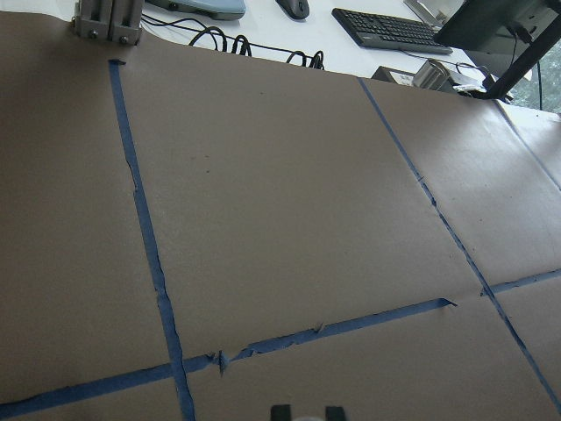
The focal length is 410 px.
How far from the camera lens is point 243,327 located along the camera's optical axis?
1.112 ft

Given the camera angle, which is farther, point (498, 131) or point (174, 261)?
point (498, 131)

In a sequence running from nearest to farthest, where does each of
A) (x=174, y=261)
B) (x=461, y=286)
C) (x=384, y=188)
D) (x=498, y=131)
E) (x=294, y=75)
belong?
1. (x=174, y=261)
2. (x=461, y=286)
3. (x=384, y=188)
4. (x=294, y=75)
5. (x=498, y=131)

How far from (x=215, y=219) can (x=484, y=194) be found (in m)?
0.466

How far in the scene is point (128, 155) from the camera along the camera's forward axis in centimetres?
39.0

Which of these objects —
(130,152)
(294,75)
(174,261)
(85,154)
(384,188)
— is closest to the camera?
(174,261)

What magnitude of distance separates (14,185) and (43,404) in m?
0.172

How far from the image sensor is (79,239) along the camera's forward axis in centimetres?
32.2

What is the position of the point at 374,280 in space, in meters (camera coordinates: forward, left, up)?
(0.436, -0.100, -0.072)

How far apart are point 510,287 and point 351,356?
0.952 feet

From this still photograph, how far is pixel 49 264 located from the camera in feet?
0.989

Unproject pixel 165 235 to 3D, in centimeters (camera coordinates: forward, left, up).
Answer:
(35.8, 10.1, -2.0)

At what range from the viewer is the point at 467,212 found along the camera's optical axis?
595 mm

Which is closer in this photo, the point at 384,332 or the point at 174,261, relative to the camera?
the point at 174,261

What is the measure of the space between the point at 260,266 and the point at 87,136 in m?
0.204

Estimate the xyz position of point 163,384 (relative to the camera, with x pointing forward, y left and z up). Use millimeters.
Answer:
(288, 83, -121)

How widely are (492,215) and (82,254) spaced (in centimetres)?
56.6

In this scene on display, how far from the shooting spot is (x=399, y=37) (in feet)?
3.697

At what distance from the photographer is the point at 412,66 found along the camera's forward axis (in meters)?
1.098

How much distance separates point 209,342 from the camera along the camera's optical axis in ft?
1.049

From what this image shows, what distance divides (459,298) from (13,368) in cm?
43.9

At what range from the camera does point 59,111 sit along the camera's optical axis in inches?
15.15

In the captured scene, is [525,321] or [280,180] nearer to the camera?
[280,180]
